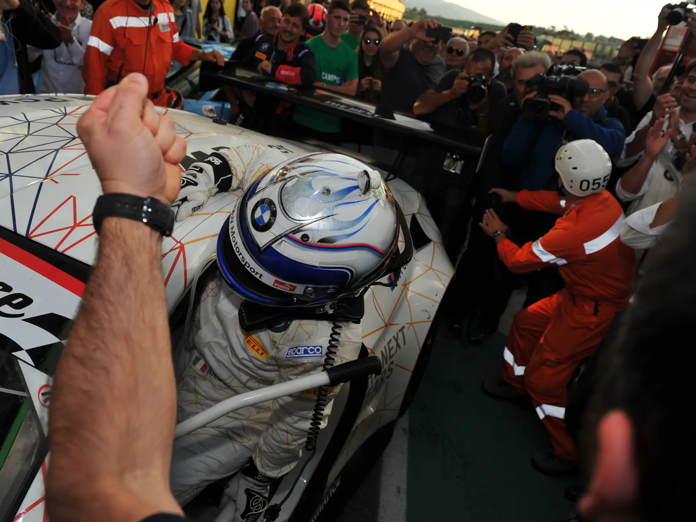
Does the coiled cable seen at column 322, row 390 fit in 3 cm of space side to side? Return a boolean.
Answer:
true
Would the dslr camera seen at column 553, row 87 go between two walls 5 cm apart? Return a boolean.
Answer:
false
Could you tell me the width of the blue and white helmet seen at column 312, row 232?
Answer:
24.7 cm
